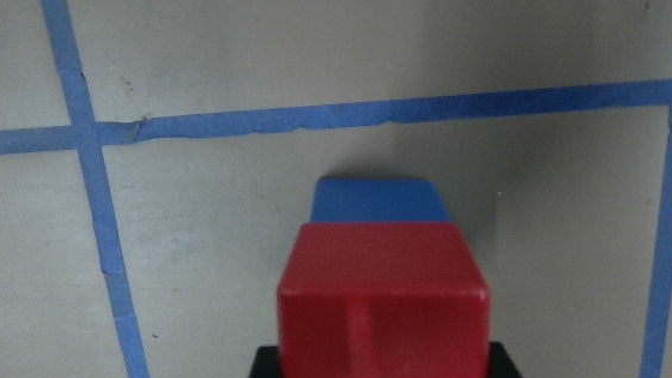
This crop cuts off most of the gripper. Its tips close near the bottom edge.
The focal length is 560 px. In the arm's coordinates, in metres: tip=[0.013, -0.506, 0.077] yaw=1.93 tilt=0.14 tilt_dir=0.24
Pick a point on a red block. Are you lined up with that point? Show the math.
Red block: at (382, 341)
Going straight down, the gripper lands at: (377, 373)
Gap right in the image ≈ 0.000 m
Gap up in the image ≈ 0.020 m
Image right, in the arm's axes = (cos(yaw), sin(yaw)) = (cos(1.93), sin(1.93)) = (-0.352, 0.936)
Image up, in the arm's axes = (-sin(yaw), cos(yaw)) = (-0.936, -0.352)
Move = gap right × image right + gap up × image up = 0.000 × (-0.352, 0.936) + 0.020 × (-0.936, -0.352) = (-0.019, -0.007) m
Target = tip + move = (0.013, -0.506) + (-0.019, -0.007) = (-0.006, -0.513) m
Length of the move = √((-0.019)² + (-0.007)²) = 0.02025 m
Lined up (within 0.02 m)? 0.02025 ≥ 0.02, so no
